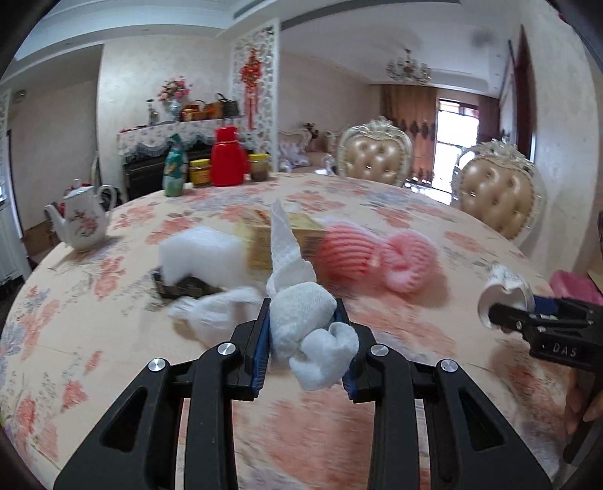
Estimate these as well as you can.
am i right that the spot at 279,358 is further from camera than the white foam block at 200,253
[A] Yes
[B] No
[B] No
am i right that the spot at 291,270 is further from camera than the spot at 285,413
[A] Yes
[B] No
[B] No
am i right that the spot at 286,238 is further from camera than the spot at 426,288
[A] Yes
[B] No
[B] No
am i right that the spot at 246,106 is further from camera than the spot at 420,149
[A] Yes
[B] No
[B] No
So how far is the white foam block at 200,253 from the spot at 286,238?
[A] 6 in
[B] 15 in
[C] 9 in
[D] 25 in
[A] 6 in
